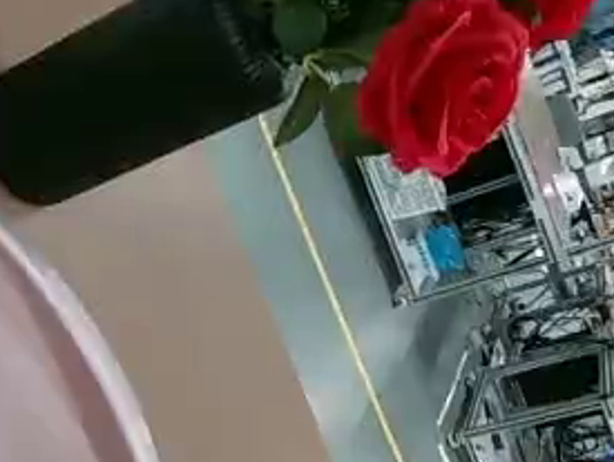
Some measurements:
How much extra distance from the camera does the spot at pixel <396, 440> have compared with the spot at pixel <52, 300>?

Roughly 314.4 centimetres

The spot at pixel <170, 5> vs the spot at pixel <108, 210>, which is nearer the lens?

The spot at pixel <170, 5>

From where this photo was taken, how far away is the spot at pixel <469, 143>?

Roughly 45.1 centimetres

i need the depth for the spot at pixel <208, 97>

Roughly 50.4 centimetres

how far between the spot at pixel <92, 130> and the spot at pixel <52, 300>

Roughly 39.8 centimetres

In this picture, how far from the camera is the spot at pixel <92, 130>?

Roughly 52.8 centimetres

